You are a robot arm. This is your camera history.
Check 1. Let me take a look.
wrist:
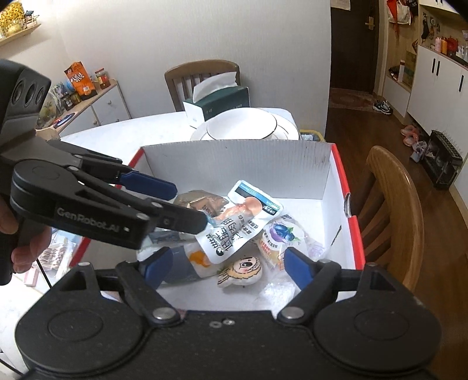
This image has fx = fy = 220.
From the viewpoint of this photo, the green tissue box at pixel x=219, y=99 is 46.3 cm away.
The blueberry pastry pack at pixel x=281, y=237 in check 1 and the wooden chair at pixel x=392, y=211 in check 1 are 25.1 cm apart.
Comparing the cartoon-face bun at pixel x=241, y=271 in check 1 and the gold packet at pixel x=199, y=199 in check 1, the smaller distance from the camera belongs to the cartoon-face bun.
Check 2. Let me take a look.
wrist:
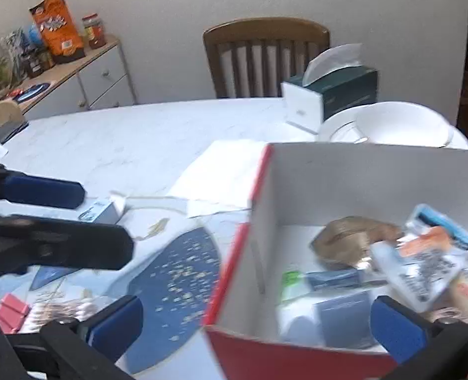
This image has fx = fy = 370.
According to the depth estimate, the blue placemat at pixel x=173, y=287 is 36.9 cm from the camera.
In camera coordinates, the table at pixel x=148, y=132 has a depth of 65.3 cm.
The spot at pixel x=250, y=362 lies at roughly 21.4 cm from the camera.
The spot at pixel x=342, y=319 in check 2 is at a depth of 26.3 cm.
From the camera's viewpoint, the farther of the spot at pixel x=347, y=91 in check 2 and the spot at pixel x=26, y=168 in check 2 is the spot at pixel x=26, y=168 in check 2.
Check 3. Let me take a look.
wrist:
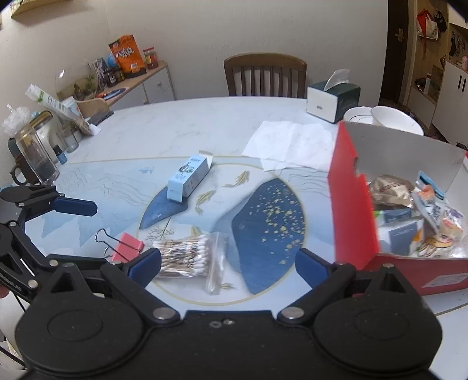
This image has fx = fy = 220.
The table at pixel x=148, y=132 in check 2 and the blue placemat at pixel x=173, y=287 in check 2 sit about 36.1 cm from each other.
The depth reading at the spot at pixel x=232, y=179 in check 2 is 49.2 cm.
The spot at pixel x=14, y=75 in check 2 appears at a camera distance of 109.5 cm.
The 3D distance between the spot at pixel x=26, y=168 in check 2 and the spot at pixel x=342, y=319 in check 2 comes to 64.7 cm.
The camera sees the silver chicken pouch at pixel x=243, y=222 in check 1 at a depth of 25.6 cm.
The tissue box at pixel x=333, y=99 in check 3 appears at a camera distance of 40.7 cm.
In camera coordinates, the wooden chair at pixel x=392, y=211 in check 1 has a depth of 31.3 cm.
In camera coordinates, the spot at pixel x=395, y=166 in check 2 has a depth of 33.0 cm.
